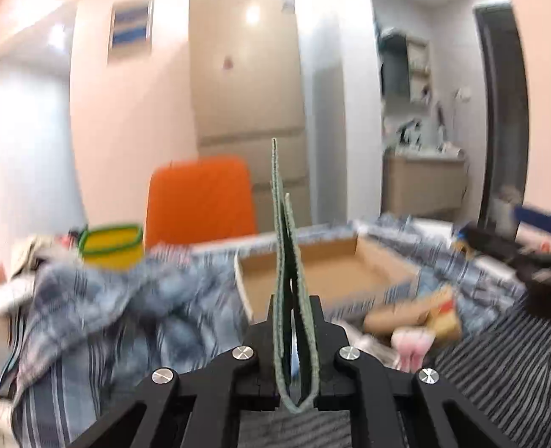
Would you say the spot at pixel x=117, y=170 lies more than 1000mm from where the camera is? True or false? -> True.
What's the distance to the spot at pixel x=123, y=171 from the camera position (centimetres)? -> Approximately 149.6cm.
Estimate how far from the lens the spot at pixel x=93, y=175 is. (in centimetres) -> Approximately 144.1cm.
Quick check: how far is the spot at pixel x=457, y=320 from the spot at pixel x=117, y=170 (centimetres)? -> Approximately 184.1cm.
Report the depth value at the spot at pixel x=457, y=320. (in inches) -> Approximately 8.8in.
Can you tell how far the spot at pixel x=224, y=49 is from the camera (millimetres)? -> Approximately 972mm.
